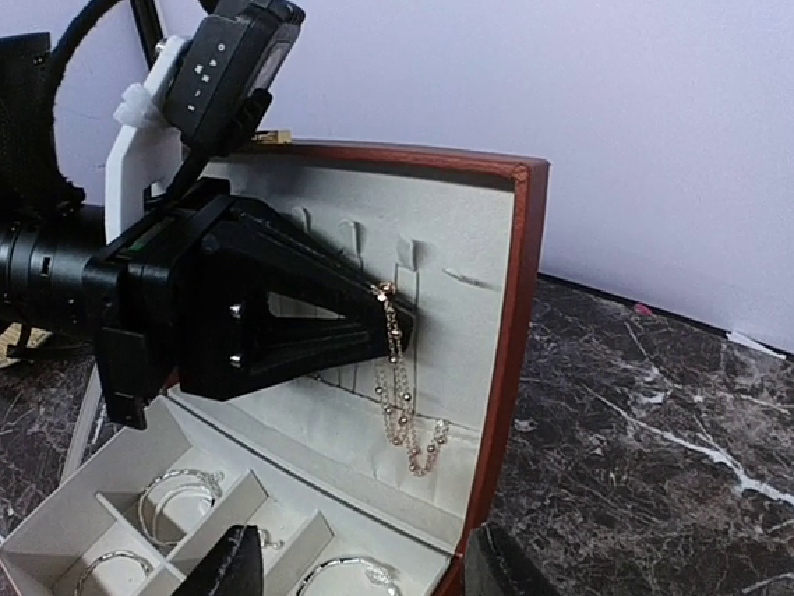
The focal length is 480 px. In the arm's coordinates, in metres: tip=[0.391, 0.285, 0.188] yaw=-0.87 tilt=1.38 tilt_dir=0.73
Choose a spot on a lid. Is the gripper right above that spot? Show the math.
Lid: at (445, 224)
Where the gripper would land: below the image
Offset right in the image ≈ 0.031 m
Offset up in the image ≈ 0.108 m
Image right, in the arm's axes = (cos(yaw), sin(yaw)) = (cos(-0.87), sin(-0.87)) = (0.645, -0.764)
Image up, in the arm's axes = (-sin(yaw), cos(yaw)) = (0.764, 0.645)
Move = offset right × image right + offset up × image up = 0.031 × (0.645, -0.764) + 0.108 × (0.764, 0.645) = (0.103, 0.046) m
Target = tip + move = (0.391, 0.285) + (0.103, 0.046) = (0.494, 0.331) m
Distance to move = √(0.103² + 0.046²) = 0.113 m
Lined up (within 0.02 m)? 0.113 ≥ 0.02, so no
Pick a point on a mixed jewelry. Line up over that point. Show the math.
Mixed jewelry: at (395, 398)
Where the gripper would land: below the image
Offset right in the image ≈ 0.005 m
Offset up in the image ≈ 0.103 m
Image right, in the arm's axes = (cos(yaw), sin(yaw)) = (cos(-0.87), sin(-0.87)) = (0.645, -0.764)
Image up, in the arm's axes = (-sin(yaw), cos(yaw)) = (0.764, 0.645)
Move = offset right × image right + offset up × image up = 0.005 × (0.645, -0.764) + 0.103 × (0.764, 0.645) = (0.082, 0.063) m
Target = tip + move = (0.391, 0.285) + (0.082, 0.063) = (0.473, 0.348) m
Distance to move = √(0.082² + 0.063²) = 0.103 m
Already lined up (within 0.02 m)? 0.103 ≥ 0.02, so no
